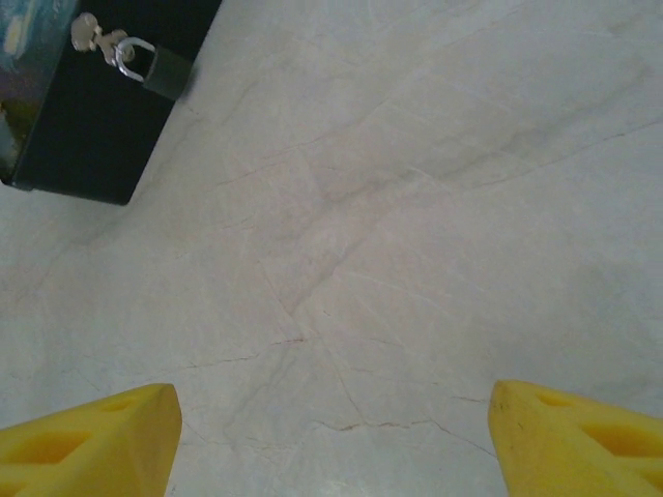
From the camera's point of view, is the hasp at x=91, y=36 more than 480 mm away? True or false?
False.
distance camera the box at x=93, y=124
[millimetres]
About 293 mm.
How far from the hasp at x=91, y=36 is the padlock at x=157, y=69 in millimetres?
About 43 mm.
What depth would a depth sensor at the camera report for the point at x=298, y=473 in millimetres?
About 229 mm.
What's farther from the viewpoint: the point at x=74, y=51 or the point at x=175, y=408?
The point at x=74, y=51.
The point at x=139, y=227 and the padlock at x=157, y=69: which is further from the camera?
The point at x=139, y=227.
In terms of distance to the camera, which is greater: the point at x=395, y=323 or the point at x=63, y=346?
The point at x=63, y=346.
